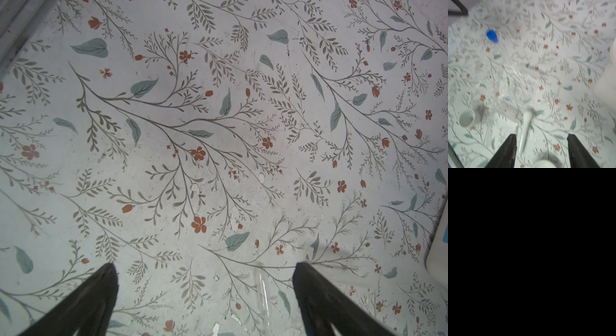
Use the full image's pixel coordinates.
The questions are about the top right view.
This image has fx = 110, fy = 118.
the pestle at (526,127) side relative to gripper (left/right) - left
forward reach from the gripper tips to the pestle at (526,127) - 12.6 centimetres
